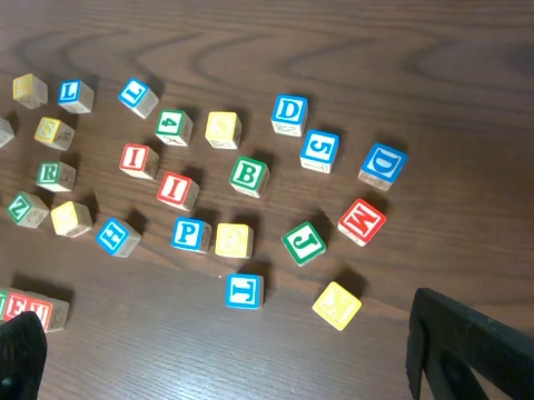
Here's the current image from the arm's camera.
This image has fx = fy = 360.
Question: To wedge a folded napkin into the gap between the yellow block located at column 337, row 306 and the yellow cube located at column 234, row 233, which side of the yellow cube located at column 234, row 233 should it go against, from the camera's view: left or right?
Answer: right

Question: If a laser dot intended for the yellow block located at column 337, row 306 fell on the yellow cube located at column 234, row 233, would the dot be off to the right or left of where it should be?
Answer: left

